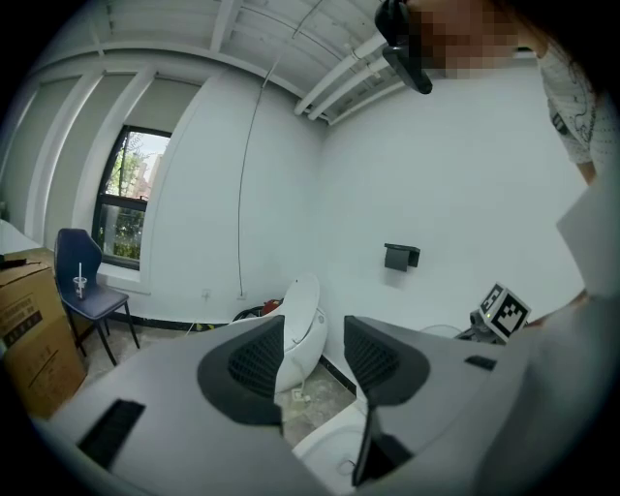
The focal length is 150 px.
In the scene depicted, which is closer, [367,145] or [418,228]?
[418,228]

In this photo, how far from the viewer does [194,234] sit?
3.431 feet

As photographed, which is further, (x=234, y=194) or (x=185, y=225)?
(x=234, y=194)

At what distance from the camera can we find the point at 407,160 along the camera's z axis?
0.805 metres

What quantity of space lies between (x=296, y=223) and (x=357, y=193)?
2.366 ft

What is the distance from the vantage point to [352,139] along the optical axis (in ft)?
4.216

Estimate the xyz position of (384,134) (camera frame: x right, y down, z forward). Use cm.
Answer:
(59.7, -92.9, 97.3)

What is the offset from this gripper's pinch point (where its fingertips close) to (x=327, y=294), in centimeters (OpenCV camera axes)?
(12.6, 37.4, 110.6)

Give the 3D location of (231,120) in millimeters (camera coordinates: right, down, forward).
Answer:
(-796, -1225, 1061)

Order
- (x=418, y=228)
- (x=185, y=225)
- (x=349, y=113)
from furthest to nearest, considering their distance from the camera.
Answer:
(x=349, y=113)
(x=185, y=225)
(x=418, y=228)

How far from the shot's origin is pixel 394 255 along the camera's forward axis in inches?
28.31

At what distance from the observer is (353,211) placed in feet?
3.769

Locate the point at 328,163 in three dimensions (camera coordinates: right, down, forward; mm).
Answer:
(190, -947, 1546)

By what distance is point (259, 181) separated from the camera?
1310 mm

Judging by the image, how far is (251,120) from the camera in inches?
45.96

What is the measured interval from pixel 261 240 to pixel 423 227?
1311 mm

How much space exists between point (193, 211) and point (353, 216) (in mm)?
1341

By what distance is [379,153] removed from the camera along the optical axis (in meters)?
1.003

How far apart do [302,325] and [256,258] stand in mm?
829

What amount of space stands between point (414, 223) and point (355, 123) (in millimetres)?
1319

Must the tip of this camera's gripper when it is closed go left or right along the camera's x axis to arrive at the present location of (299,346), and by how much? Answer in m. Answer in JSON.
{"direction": "left", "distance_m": 0.078}

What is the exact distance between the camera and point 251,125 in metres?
1.179

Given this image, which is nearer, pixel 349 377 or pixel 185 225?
pixel 349 377

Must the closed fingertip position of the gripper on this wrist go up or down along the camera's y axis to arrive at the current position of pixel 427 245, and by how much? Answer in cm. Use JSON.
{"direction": "up", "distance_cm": 5.2}

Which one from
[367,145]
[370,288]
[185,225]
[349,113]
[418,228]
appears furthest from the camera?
[349,113]

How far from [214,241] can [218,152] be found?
81.8 cm

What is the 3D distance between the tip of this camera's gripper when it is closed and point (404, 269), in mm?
730
